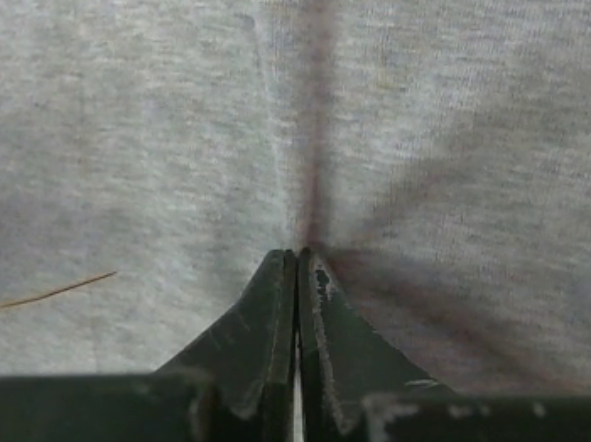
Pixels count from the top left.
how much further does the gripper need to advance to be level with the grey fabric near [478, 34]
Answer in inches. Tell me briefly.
0.8 inches forward.
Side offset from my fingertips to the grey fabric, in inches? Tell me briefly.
Probably 1.3 inches to the right.
